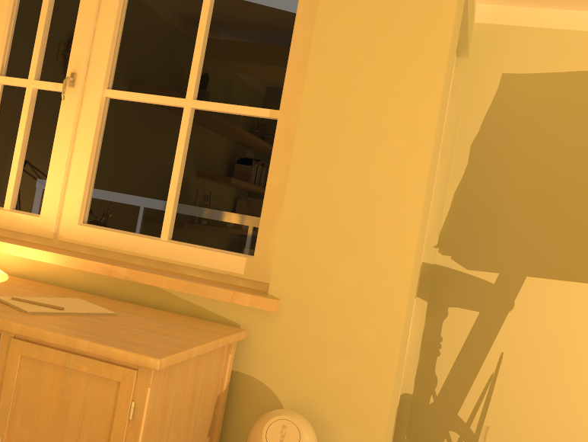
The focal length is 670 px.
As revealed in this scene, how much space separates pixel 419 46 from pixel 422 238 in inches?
26.0

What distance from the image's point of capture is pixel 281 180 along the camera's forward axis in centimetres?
244

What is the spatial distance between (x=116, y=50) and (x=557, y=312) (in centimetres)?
241

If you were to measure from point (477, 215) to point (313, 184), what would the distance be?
150 cm

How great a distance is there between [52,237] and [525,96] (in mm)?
2394

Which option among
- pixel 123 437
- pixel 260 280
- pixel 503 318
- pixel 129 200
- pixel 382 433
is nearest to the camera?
pixel 123 437

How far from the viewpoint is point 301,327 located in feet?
7.43

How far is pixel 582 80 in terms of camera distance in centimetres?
340

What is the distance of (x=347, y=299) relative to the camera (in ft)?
7.32

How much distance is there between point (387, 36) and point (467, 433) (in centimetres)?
215

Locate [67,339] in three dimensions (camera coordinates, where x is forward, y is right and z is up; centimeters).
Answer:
(169, -57, -30)

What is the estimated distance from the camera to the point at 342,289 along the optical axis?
2237 mm

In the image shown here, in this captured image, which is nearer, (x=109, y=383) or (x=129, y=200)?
(x=109, y=383)

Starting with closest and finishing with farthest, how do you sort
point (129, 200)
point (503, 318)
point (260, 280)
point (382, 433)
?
point (382, 433) < point (260, 280) < point (129, 200) < point (503, 318)

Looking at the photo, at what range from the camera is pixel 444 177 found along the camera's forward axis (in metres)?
3.52

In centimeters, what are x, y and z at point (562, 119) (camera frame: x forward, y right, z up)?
(342, 134, 51)

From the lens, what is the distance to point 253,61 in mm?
2517

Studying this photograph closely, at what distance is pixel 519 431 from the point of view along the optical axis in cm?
340

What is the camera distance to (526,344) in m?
3.41

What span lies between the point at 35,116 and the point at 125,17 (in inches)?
21.9

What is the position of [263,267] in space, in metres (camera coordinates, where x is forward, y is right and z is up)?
(2.44, -0.11, -0.17)

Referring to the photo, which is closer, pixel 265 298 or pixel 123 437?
pixel 123 437

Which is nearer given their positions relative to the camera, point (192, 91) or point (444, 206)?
point (192, 91)
